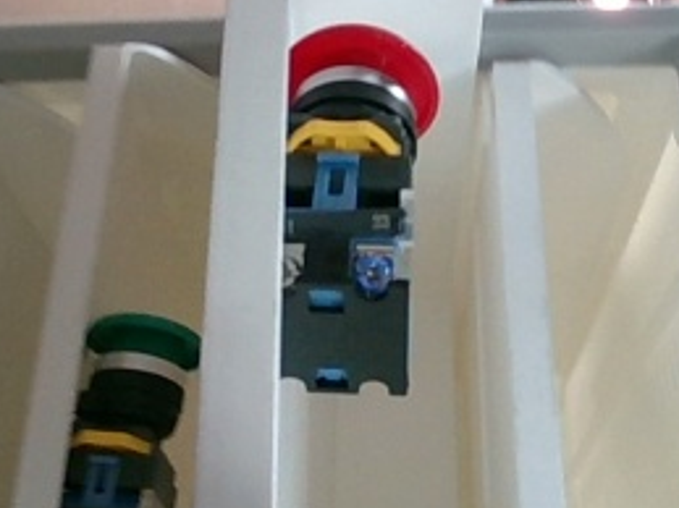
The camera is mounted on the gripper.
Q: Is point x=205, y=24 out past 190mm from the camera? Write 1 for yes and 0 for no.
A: 1
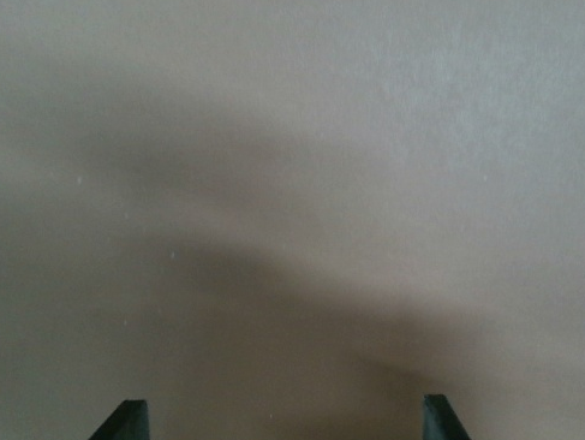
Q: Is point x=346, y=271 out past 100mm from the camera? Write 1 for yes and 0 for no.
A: 1
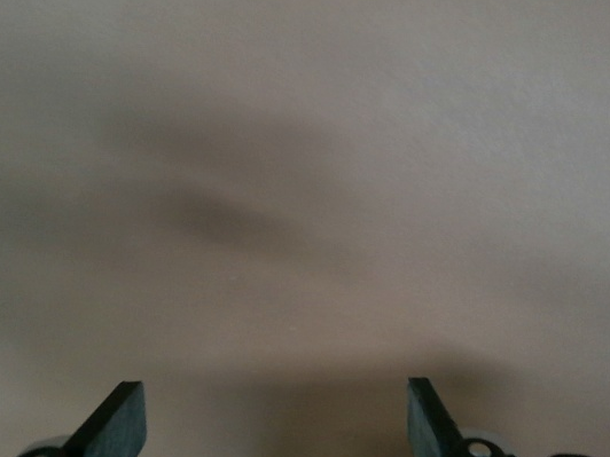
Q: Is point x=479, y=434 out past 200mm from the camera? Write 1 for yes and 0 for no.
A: 1
